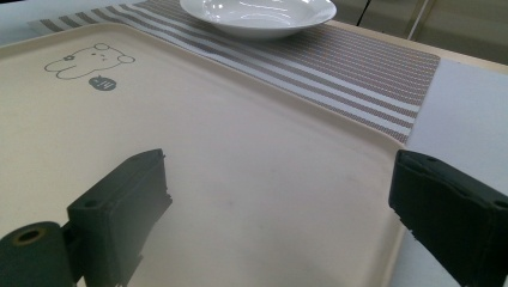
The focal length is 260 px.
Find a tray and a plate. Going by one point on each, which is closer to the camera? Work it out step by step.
Tray: pixel (210, 148), depth ~ 18.5 cm
Plate: pixel (258, 16), depth ~ 38.8 cm
Comparison: 18.5 < 38.8
Answer: tray
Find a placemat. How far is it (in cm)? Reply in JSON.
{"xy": [361, 78], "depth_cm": 27.4}
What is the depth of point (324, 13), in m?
0.336
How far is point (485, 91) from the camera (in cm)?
27.0
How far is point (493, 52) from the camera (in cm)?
107.7
